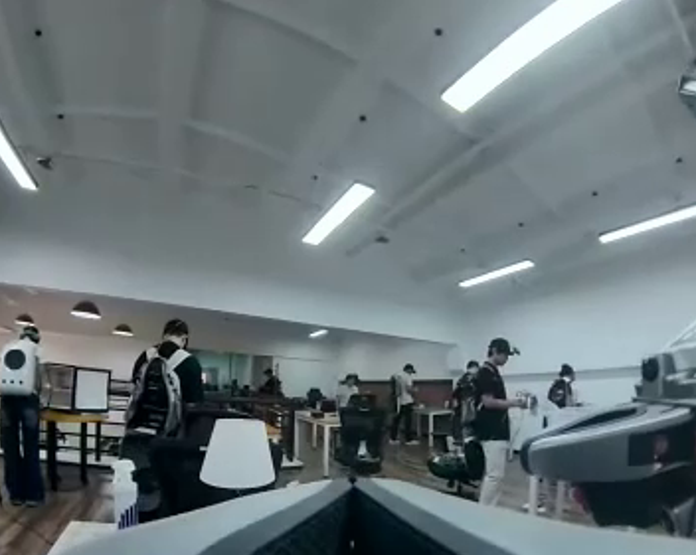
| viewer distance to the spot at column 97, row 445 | 263 cm |
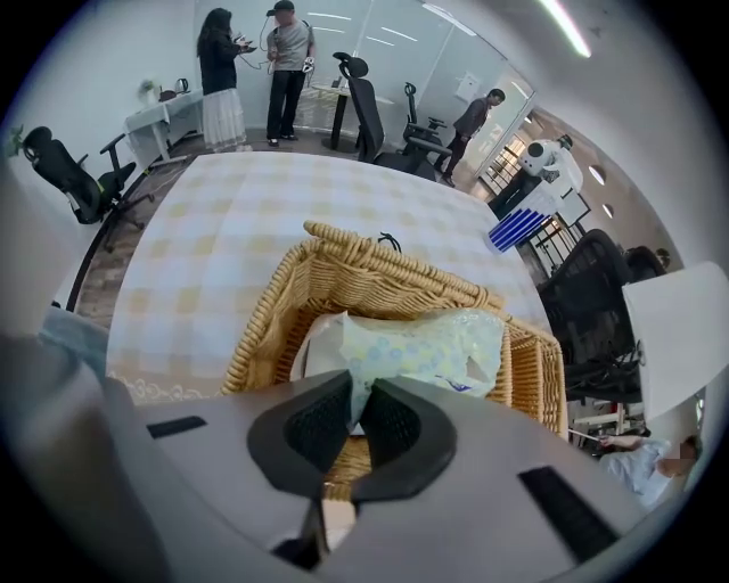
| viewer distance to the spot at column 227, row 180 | 22 cm |
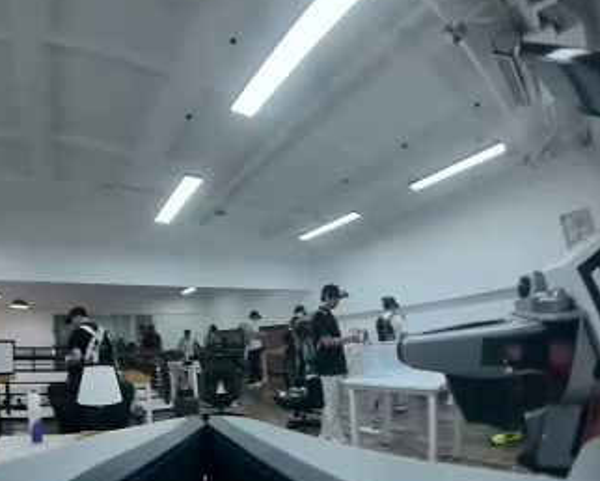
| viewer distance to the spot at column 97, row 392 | 93 cm |
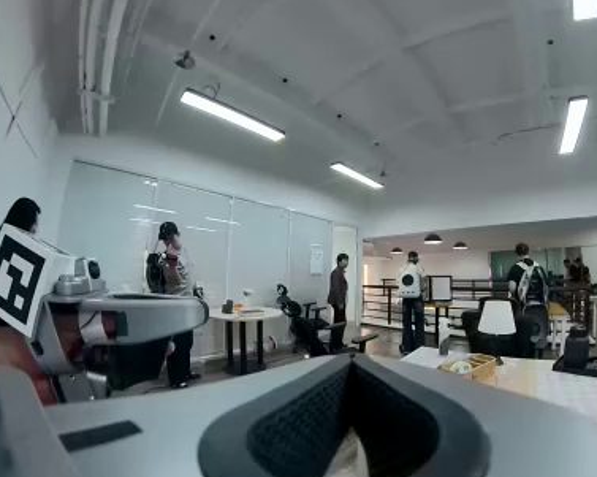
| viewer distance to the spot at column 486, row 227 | 345 cm |
